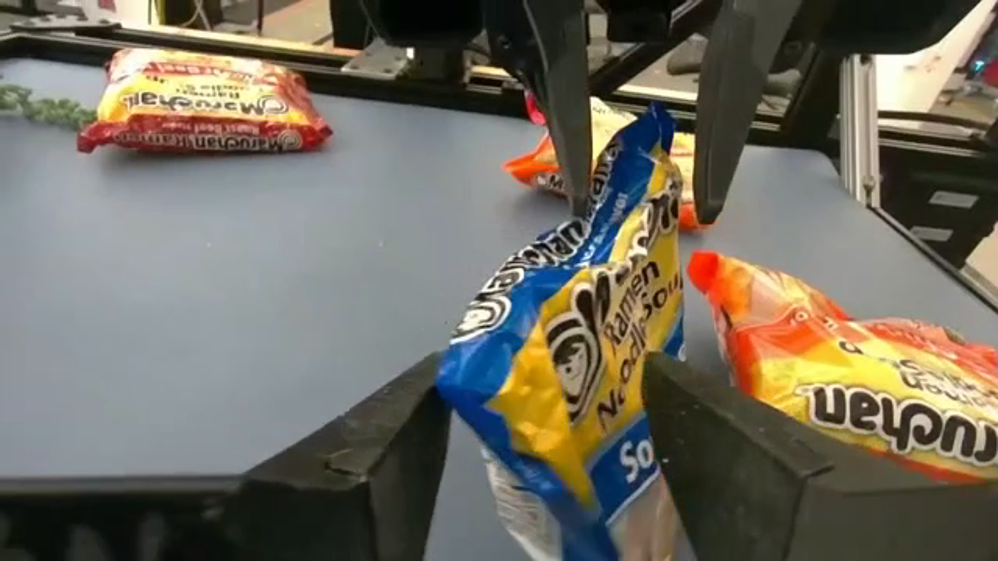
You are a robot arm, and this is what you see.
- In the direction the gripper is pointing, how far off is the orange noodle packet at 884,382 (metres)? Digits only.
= 0.039
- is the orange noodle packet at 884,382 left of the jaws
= no
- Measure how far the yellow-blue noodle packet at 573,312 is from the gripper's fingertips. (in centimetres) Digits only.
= 1.8
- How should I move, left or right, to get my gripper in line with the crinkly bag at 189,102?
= left
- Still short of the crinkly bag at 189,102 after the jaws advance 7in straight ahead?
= yes
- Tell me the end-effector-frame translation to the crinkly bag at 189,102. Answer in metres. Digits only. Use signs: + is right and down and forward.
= [-0.215, -0.057, 0.249]
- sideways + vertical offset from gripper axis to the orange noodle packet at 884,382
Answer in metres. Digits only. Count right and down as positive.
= [0.108, 0.026]
